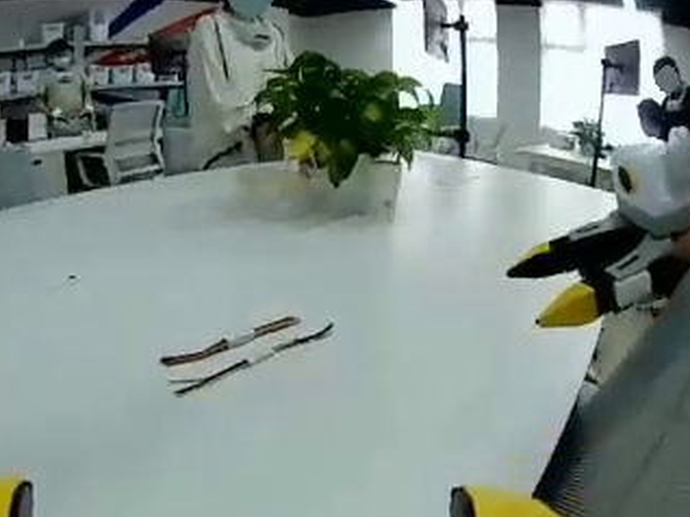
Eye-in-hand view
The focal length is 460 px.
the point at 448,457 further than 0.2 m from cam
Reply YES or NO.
YES
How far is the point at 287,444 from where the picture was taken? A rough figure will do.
0.31 m
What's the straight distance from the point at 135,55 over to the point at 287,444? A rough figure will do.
6.35 m
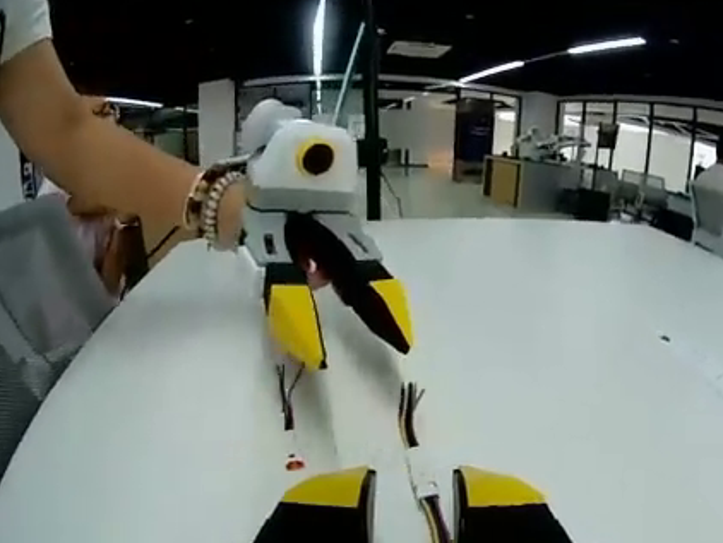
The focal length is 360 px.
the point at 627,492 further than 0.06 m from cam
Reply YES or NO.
YES
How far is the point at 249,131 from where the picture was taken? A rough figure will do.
0.26 m
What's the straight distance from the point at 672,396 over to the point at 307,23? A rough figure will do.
5.19 m
